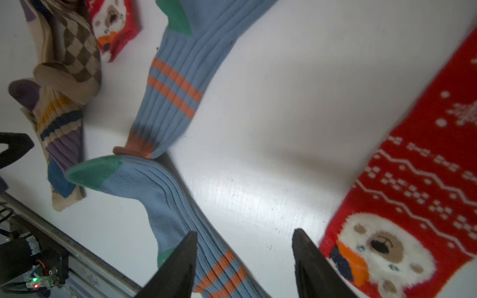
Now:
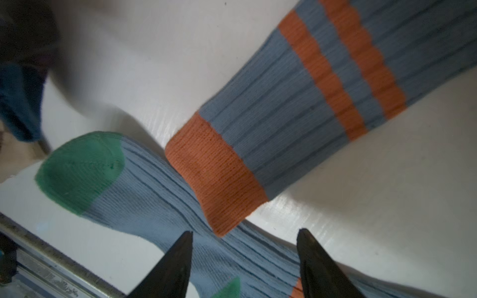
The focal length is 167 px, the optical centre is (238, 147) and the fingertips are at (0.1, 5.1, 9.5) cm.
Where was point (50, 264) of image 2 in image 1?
[84, 262]
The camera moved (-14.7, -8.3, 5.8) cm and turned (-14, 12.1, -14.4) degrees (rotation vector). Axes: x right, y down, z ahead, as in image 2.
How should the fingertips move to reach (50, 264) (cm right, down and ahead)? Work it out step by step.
In image 1: (84, 262)
Lens distortion: small
With the camera's turn undone = (84, 262) rotated by (14, -12.1, 14.4) degrees = (3, 182)
Disparity in y = 182 - 264 = -82 px
Pixels from centre = 182 - 147 = 35 px
Depth = (focal length * move down - pixels from centre * move ahead) / disparity = (167 * (-8.3) - 35 * 5.8) / (-82) = (-1386.1 - 203) / (-82) = -1589.1 / (-82) = 19.4 cm
Right of the camera ≈ -21.9 cm
Down from the camera ≈ 12.6 cm
From the fingertips = (right, down, depth) - fingertips = (-21.9, 12.6, 19.4) - (0.1, 5.1, 9.5) = (-22.0, 7.5, 9.9) cm
Is that point where the fingertips would close? no
